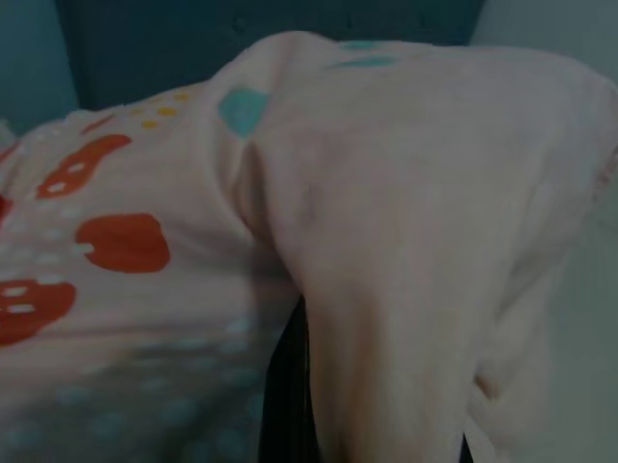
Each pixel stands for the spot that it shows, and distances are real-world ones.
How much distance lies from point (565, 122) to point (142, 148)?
0.117 m

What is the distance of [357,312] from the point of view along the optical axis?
0.199 feet

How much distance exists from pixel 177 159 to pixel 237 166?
0.018 metres

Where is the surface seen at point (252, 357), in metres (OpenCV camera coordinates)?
(-0.013, 0.032, 0.096)

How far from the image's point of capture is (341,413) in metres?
0.060

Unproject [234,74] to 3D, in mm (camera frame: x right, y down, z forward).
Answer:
(-22, -46, 120)

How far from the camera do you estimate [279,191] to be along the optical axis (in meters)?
0.087

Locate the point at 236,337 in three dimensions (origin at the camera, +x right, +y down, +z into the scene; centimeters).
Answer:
(-1.8, 2.8, 9.9)

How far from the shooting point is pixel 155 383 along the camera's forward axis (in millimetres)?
93

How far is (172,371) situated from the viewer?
9.4 centimetres

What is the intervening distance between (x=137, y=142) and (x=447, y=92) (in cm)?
8.8

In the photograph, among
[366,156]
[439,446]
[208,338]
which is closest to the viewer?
[439,446]

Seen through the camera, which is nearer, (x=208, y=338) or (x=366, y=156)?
(x=366, y=156)

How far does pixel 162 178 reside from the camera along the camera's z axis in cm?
10.7

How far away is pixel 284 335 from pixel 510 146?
62mm

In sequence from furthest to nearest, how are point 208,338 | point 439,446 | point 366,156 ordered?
point 208,338 → point 366,156 → point 439,446

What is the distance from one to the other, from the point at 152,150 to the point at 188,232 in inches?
1.09

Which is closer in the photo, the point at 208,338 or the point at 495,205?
the point at 495,205

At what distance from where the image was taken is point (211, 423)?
0.089 meters

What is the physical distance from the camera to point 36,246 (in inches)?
4.47

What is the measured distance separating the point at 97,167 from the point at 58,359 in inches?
2.13

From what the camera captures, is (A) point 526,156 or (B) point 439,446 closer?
(B) point 439,446

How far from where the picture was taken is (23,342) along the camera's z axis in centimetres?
9.7
